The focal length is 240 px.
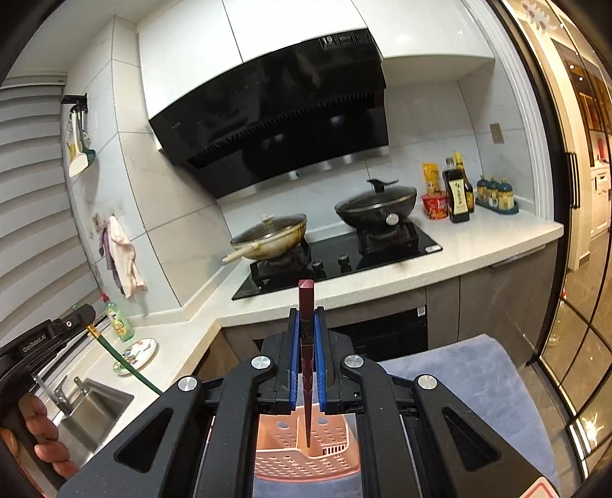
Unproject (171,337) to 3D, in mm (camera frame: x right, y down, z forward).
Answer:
(-472, 278, 693)

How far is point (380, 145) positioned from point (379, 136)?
0.044 metres

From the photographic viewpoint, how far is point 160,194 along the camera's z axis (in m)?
0.776

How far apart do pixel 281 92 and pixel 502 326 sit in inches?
46.88

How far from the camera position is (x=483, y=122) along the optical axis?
2.554 feet

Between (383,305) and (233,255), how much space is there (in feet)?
1.527

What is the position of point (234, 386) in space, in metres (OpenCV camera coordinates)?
(-0.023, 0.040, 0.064)

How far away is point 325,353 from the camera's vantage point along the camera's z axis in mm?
84

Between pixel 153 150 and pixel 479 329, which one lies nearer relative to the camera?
pixel 479 329

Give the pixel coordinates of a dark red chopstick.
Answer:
[307,368]

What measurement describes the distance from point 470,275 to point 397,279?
24.7 centimetres

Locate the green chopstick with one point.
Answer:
(126, 364)

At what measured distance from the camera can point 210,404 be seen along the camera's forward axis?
0.062 m

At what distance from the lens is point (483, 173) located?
38.06 inches

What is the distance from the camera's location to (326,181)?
3.675 feet

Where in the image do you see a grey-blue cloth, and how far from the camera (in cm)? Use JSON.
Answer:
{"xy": [471, 375], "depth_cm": 31.9}

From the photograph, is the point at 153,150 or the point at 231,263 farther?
the point at 231,263

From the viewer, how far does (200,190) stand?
3.478 feet

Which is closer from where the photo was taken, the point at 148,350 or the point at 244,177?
the point at 148,350

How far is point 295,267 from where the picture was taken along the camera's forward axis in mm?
915
